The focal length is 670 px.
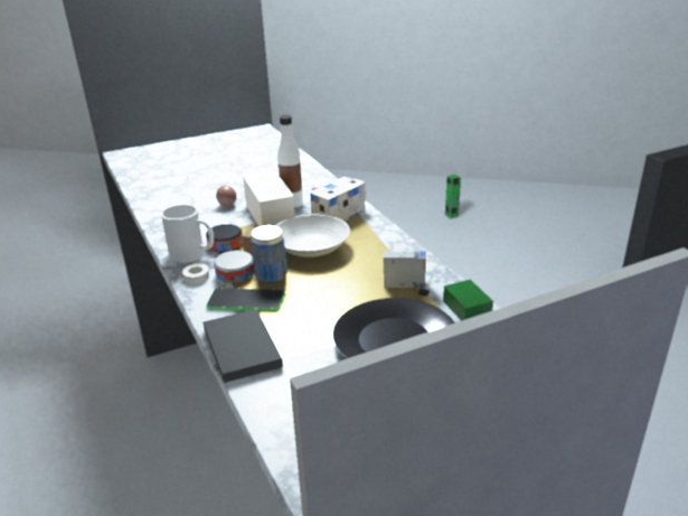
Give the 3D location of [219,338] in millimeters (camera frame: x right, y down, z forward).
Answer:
(-227, 147, 1227)

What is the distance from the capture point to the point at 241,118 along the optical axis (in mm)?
2296

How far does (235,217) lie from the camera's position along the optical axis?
171.3 cm

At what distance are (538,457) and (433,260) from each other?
0.629 meters

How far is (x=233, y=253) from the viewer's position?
58.09 inches

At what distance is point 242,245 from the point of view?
1581 mm

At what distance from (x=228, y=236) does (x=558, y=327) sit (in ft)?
2.976

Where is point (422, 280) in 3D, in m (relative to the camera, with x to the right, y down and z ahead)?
(0.162, 0.046, 1.382)

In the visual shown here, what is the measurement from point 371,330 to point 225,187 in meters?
0.680

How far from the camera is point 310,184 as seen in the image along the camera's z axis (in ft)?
6.190

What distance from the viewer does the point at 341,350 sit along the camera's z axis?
1184mm

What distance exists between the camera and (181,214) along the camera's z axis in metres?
1.545

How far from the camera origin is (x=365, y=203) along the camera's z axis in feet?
5.620

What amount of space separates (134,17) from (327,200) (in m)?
0.908

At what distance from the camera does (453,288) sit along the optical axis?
1.318m

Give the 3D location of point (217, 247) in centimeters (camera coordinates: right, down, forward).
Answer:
(-28.9, -2.3, 154.7)

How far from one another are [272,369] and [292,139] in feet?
2.337
